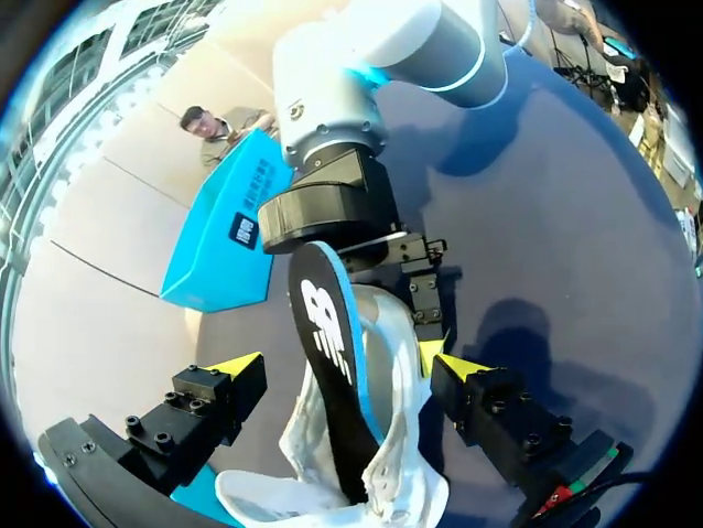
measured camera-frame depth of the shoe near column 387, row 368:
12.8 cm
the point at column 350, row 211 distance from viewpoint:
12.6 cm
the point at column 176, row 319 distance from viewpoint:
124.5 cm
